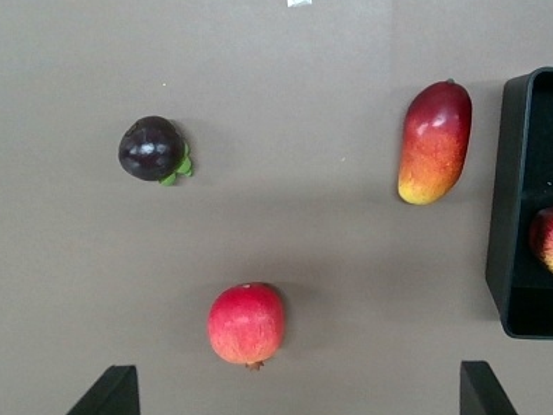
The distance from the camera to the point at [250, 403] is 63.2 cm.
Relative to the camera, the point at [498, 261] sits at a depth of 50.1 cm.
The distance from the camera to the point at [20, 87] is 57.3 cm.
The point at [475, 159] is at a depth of 53.8 cm.
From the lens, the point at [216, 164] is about 56.8 cm away.
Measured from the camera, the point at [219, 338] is 54.3 cm away.
